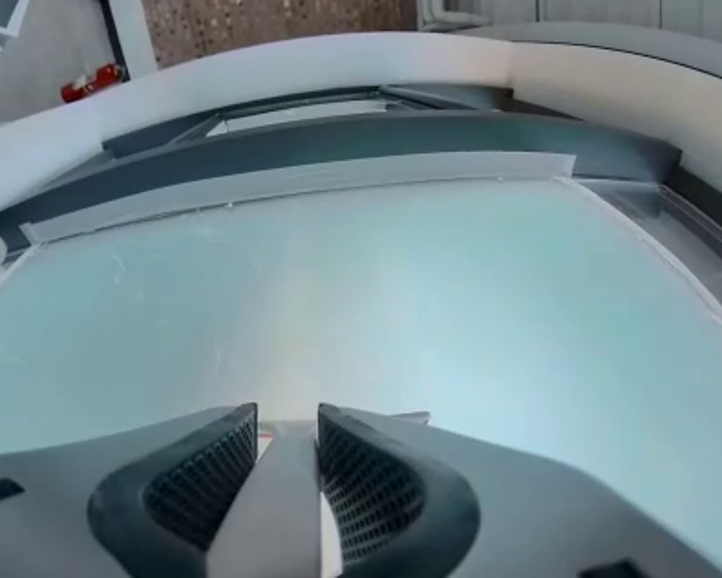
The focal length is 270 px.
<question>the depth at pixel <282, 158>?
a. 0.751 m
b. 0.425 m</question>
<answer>b</answer>
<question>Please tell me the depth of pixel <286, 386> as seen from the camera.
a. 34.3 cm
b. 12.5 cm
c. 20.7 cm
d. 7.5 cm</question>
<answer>c</answer>
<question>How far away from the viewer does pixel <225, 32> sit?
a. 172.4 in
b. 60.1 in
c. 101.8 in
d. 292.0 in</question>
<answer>b</answer>
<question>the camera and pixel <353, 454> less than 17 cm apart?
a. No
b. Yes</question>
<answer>b</answer>
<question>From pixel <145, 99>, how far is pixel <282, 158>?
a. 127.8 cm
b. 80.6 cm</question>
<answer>a</answer>
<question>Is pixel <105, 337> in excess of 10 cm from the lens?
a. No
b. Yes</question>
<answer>b</answer>
